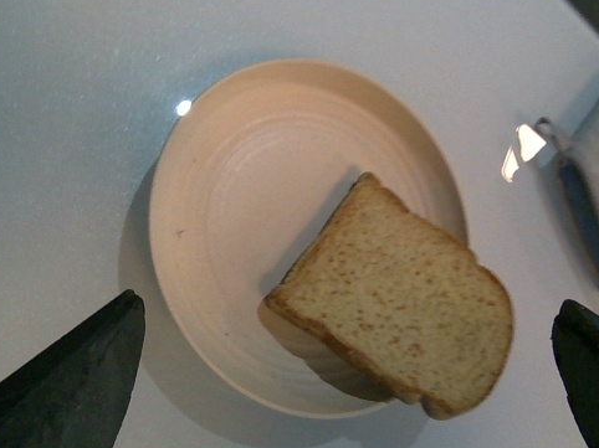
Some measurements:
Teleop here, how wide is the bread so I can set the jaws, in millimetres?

about 137 millimetres

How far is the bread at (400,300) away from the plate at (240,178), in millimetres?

about 127 millimetres

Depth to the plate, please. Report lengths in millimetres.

about 319 millimetres

